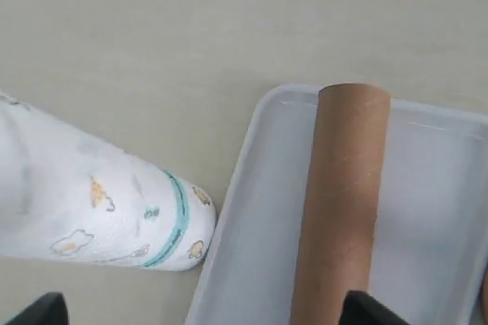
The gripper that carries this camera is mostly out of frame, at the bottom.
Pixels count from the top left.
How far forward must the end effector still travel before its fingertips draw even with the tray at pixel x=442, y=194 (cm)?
21.4 cm
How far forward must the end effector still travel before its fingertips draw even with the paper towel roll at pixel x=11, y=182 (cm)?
8.9 cm
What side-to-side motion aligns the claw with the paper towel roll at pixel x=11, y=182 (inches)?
3.3 in left
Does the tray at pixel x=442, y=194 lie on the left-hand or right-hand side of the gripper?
right
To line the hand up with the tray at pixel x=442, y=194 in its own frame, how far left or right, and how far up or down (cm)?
17.5 cm right and 4.0 cm down
